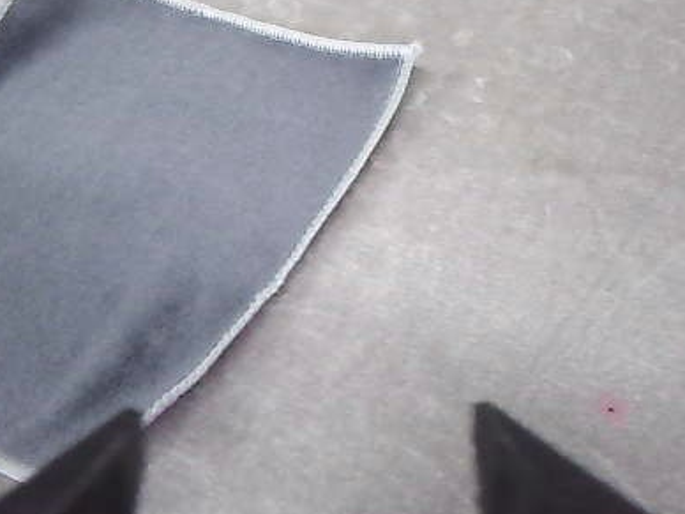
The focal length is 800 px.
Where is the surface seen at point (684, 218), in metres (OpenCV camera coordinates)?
(0.137, -0.016, 0.328)

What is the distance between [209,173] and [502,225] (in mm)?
135

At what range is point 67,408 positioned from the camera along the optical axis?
0.31 m

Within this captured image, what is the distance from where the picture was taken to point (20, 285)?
34.4cm

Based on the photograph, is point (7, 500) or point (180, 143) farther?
point (180, 143)

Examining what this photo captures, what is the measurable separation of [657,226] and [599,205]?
0.02m

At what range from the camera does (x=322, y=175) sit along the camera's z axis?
36.0cm

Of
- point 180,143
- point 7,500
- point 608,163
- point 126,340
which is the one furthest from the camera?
point 180,143

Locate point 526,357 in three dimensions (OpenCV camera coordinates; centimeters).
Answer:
(6.8, 3.7, 30.2)

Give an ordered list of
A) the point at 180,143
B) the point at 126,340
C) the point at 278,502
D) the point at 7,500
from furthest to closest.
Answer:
1. the point at 180,143
2. the point at 126,340
3. the point at 278,502
4. the point at 7,500

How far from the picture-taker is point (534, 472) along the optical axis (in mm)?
102

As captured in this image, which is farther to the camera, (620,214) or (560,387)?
(620,214)

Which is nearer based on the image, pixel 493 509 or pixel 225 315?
pixel 493 509

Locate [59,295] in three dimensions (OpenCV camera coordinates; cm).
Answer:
(-12.2, 1.7, 33.8)

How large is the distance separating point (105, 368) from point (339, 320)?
96 mm

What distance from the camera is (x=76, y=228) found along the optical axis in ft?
1.18

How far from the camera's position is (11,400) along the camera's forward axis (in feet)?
1.03

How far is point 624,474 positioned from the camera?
275 mm

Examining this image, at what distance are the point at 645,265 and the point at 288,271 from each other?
0.463ft

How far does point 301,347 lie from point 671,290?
0.14 meters

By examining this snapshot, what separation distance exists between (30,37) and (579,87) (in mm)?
282

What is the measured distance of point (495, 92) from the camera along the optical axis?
0.38 meters

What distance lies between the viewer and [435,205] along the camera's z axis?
345mm
